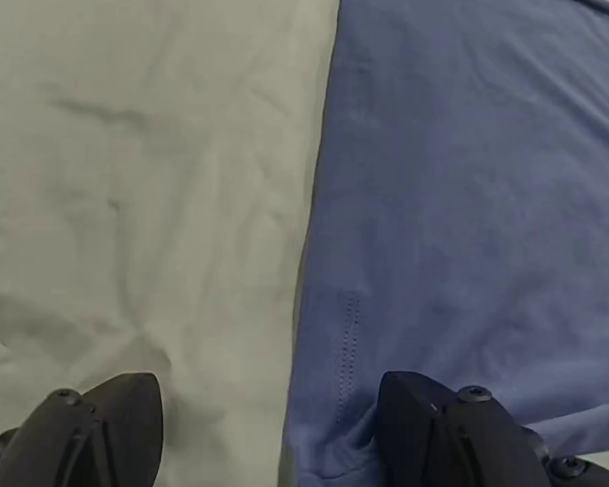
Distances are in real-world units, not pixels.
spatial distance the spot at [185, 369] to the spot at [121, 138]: 11.1cm.
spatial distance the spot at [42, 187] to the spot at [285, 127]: 11.7cm.
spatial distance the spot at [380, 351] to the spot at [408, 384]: 3.0cm.
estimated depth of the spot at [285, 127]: 17.4cm.
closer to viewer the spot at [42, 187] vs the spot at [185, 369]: The spot at [185, 369].
